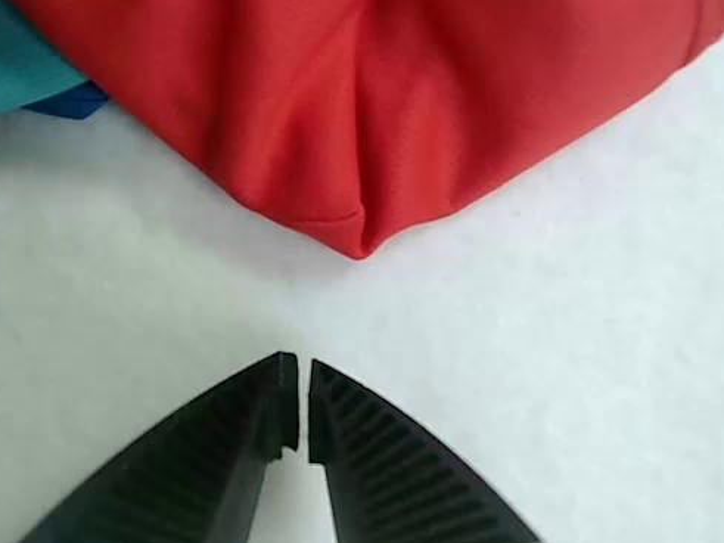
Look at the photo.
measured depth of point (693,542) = 5.6 inches
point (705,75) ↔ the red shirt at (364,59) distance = 3.0 inches
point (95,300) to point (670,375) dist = 4.8 inches
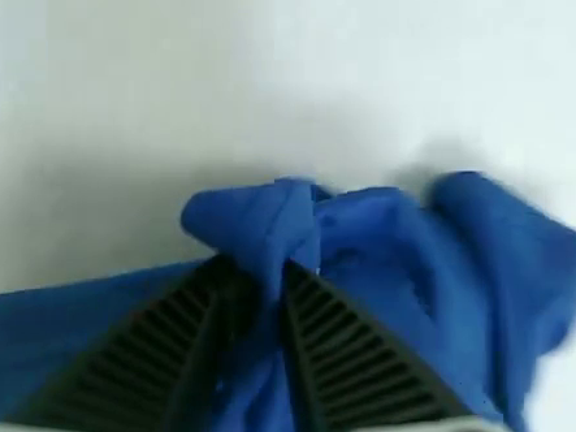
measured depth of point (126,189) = 6.9 inches
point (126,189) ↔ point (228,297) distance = 2.7 inches
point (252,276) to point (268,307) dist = 0.3 inches
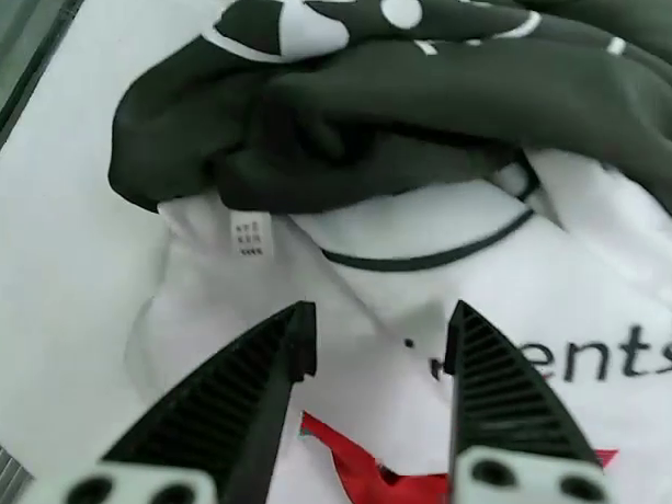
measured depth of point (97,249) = 11.2 inches
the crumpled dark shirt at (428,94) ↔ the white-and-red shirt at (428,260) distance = 1.8 inches
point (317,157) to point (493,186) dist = 2.1 inches
